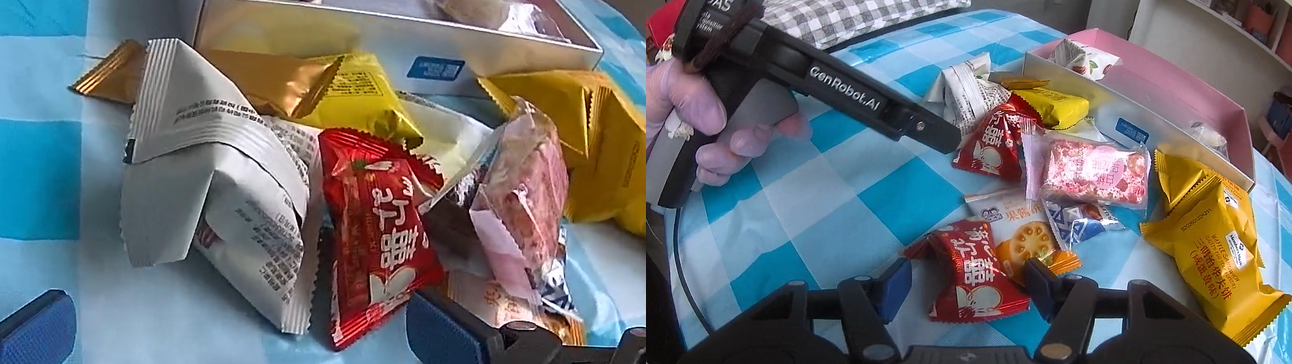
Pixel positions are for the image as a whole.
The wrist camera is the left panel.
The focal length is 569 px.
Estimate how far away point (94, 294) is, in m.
0.167
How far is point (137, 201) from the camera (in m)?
0.164
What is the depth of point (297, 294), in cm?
17.9
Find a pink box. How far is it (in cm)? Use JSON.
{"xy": [396, 22], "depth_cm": 25.1}
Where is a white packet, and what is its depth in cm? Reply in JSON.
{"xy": [214, 182], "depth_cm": 15.4}
